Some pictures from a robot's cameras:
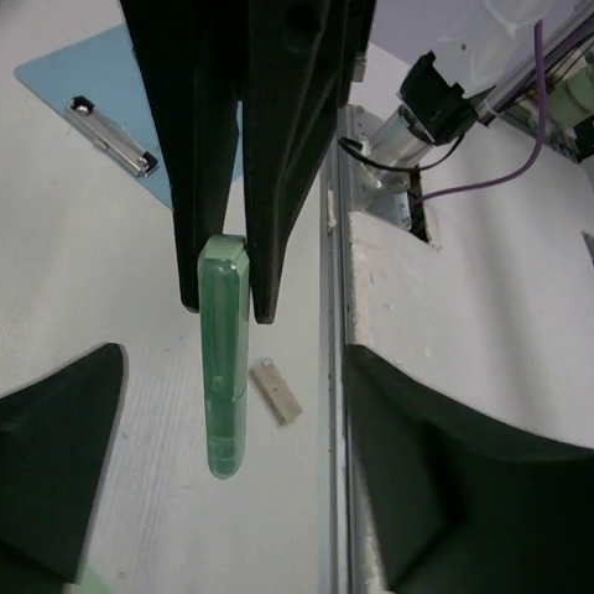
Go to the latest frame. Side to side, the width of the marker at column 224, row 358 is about 1.4 centimeters.
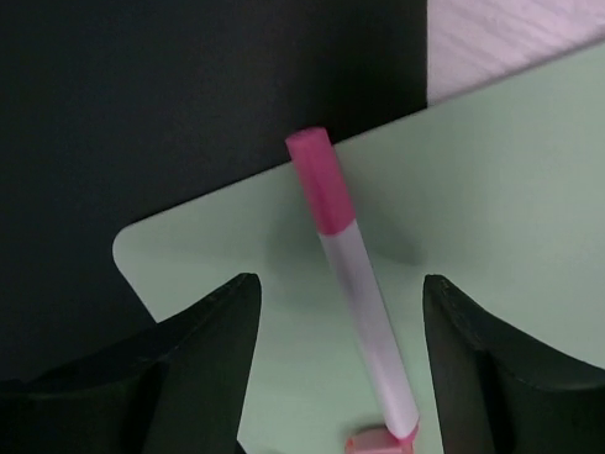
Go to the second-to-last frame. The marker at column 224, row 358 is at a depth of 14.1 centimeters.
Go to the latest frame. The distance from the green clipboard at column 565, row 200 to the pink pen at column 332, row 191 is 7.3 centimeters.
